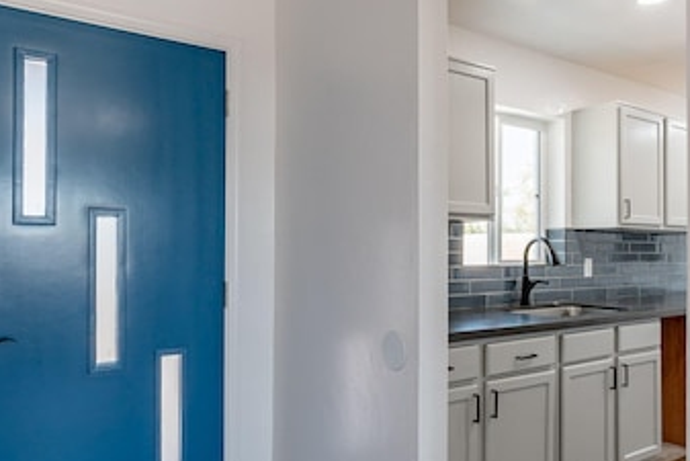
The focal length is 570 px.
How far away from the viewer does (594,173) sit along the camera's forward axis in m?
3.55

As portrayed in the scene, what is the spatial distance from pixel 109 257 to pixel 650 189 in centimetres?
324

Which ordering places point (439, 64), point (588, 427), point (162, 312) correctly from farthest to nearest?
1. point (588, 427)
2. point (162, 312)
3. point (439, 64)

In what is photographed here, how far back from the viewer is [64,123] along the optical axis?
211 centimetres

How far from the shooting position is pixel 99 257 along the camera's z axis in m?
2.16

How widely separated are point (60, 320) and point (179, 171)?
28.3 inches

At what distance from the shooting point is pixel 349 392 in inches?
81.4

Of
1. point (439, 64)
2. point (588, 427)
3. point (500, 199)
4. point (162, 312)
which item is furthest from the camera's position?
point (500, 199)

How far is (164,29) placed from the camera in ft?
7.63

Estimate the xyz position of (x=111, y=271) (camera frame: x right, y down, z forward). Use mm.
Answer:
(-885, 161, 2184)

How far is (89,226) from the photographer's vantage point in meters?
2.14

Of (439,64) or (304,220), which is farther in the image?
(304,220)

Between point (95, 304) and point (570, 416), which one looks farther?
point (570, 416)

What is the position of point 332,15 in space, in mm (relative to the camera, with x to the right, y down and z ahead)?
(-43, -823, 2242)

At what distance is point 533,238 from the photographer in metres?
3.57

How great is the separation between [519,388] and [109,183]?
6.22 ft

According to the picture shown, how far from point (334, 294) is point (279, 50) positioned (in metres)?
1.15

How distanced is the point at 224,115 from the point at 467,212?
121 cm

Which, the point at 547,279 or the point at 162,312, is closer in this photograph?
the point at 162,312

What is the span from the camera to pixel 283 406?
2.46m

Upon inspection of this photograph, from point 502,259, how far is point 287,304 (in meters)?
1.51

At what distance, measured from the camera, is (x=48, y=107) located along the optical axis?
209cm

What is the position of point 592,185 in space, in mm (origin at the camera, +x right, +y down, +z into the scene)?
(1559, -275, 3555)
